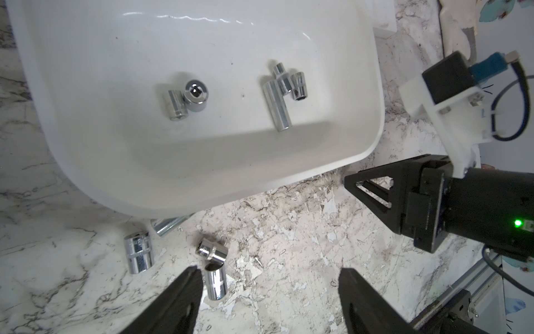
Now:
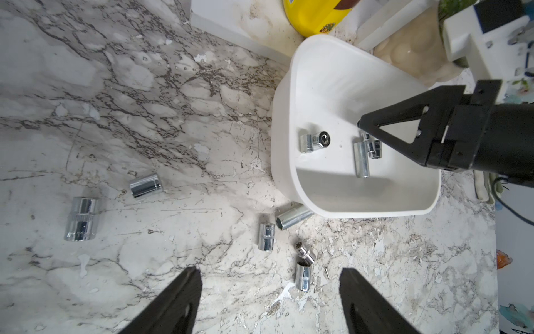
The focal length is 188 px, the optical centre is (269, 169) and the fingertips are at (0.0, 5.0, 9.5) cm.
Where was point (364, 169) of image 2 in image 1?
[282, 119]
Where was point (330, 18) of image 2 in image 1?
out of view
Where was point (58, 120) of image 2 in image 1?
out of view
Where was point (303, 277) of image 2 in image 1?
[213, 284]
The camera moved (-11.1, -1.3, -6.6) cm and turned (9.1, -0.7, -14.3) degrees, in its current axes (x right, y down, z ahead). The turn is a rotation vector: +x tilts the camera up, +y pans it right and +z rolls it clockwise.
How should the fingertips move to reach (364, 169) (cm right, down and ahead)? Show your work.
In image 1: (282, 119)
Lens distortion: small
With the camera's turn undone = (282, 119) rotated by (-9.1, 0.7, 14.3) degrees = (292, 154)
Parallax in x = 292 - 364 = -72 px
Pixels from centre = 292 - 269 = 23 px
Depth = (focal length * move right - pixels from centre * move ahead) / parallax = (188 * (-11.1) - 23 * (-6.6)) / (-72) = (-2086.8 - (-151.8)) / (-72) = -1935 / (-72) = 26.9 cm
Right of the camera = (x - centre x) * depth / focal length = (364 - 269) * 26.9 / 188 = 13.6 cm
Down from the camera = (y - centre y) * depth / focal length = (169 - 169) * 26.9 / 188 = 0.0 cm
Offset = (right, down, depth) - fingertips = (13.6, 0.0, 26.9) - (0.0, 5.0, 9.5) = (13.6, -5.0, 17.4) cm
Is that point where the fingertips would close? no
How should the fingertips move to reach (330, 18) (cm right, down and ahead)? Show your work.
In image 1: out of view, so can't triangulate
Estimated depth ~ 19.9 cm
Right of the camera ~ 6.5 cm
Down from the camera ~ -15.1 cm
Offset = (right, down, depth) - fingertips = (6.5, -15.1, 19.9) - (0.0, 5.0, 9.5) = (6.5, -20.1, 10.4) cm
Is that point where the fingertips would close? no
